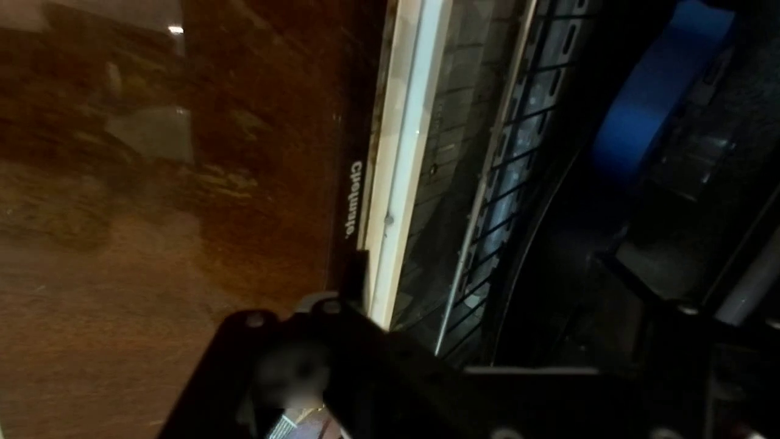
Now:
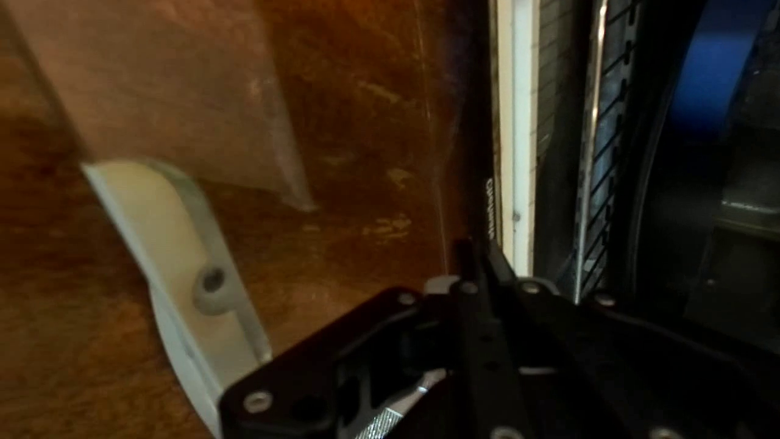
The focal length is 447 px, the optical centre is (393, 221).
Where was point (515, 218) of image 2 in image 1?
[388, 221]
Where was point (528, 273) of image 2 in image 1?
[390, 286]
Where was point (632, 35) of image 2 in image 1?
[562, 68]
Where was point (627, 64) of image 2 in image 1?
[551, 98]
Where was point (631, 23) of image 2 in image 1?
[564, 55]
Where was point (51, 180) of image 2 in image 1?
out of view
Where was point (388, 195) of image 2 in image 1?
[228, 140]
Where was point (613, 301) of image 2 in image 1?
on the gripper
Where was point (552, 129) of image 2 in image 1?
[459, 141]
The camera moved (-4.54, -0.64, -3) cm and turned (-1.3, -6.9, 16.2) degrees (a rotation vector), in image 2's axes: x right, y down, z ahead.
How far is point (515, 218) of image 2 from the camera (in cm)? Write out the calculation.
Same point in image 1: (388, 221)
Lens distortion: small
With the camera's turn undone = (388, 221) rotated by (1.3, 6.9, -16.2) degrees = (440, 205)
Disparity in x = 440 − 515 = -75 px
Pixels from centre = 440 − 393 = 47 px
Depth = (focal length × move right − pixels from centre × move ahead) / disparity = (447 × (-4.54) − 47 × (-3)) / (-75) = (-2029.38 − (-141)) / (-75) = -1888.38 / (-75) = 25.2 cm
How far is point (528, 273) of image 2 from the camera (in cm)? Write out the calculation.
Same point in image 1: (390, 286)
Lens distortion: small
With the camera's turn undone = (390, 286) rotated by (1.3, 6.9, -16.2) degrees = (460, 267)
Disparity in x = 460 − 528 = -68 px
Pixels from centre = 460 − 393 = 67 px
Depth = (focal length × move right − pixels from centre × move ahead) / disparity = (447 × (-4.54) − 67 × (-3)) / (-68) = (-2029.38 − (-201)) / (-68) = -1828.38 / (-68) = 26.9 cm
